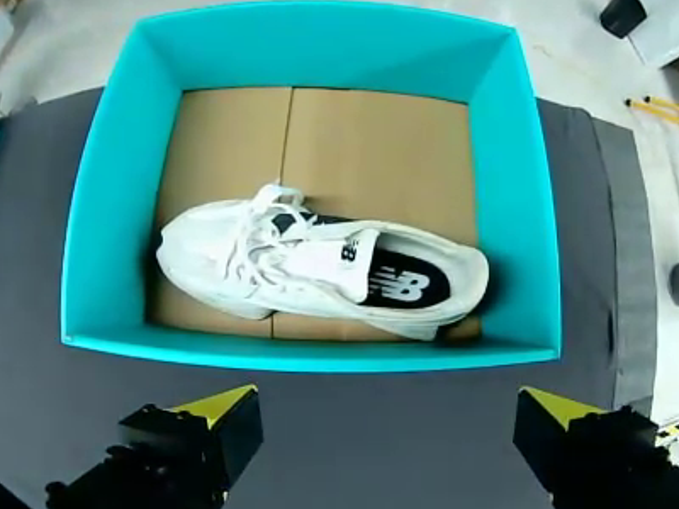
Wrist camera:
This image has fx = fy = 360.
What is the Euclidean distance between the surface at 119,374 and the surface at 375,185?
1. 51.3 cm
2. 35.7 cm
2.
I want to know how far the surface at 564,206 is from the camera.
1. 23.5 cm
2. 37.5 cm
2.
How much distance separates the camera from the surface at 656,36?
1. 25.9 cm
2. 55.8 cm
3. 12.1 cm
4. 119.8 cm
4.
